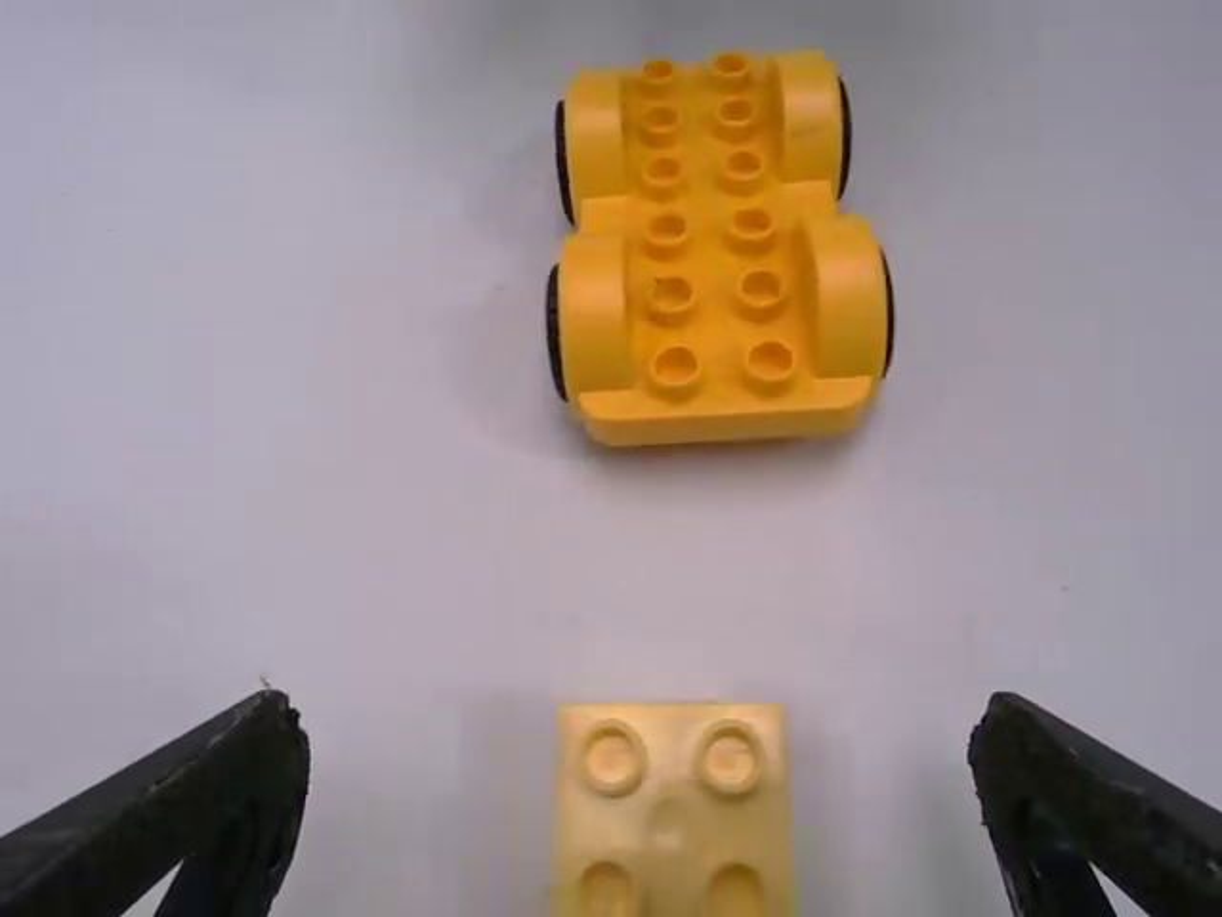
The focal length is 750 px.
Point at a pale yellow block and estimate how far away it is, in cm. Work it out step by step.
Pixel: (669, 812)
Endpoints: (556, 809), (791, 809)
Size in the image = 791 - 556 = 235 px
Physical size ≈ 3.1 cm
Depth = focal length × physical size / size in the image = 750 × 3.1 / 235 = 9.9 cm
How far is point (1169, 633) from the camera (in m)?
0.123
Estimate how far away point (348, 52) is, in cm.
21.5
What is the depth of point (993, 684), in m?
0.121
